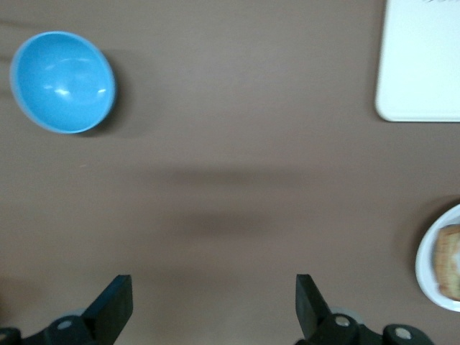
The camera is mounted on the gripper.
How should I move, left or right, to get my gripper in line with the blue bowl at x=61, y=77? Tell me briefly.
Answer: From what I can see, left.
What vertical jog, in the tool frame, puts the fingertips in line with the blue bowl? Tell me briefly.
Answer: Shift 187 millimetres up to line up.
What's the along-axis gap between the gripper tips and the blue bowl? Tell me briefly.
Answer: The blue bowl is 266 millimetres ahead.
